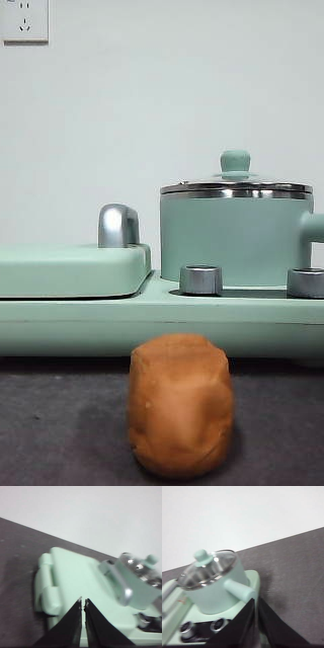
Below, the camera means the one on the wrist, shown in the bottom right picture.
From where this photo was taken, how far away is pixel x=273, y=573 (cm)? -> Approximately 50.9 centimetres.
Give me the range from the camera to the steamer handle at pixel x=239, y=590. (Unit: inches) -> Close to 11.7 inches.
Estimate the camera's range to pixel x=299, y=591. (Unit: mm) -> Roughly 393 millimetres from the viewpoint.
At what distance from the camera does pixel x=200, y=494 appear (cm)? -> I'd say 70.9 centimetres.
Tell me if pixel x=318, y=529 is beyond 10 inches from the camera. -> Yes
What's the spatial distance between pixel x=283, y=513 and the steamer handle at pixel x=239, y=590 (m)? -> I get 0.504 metres.
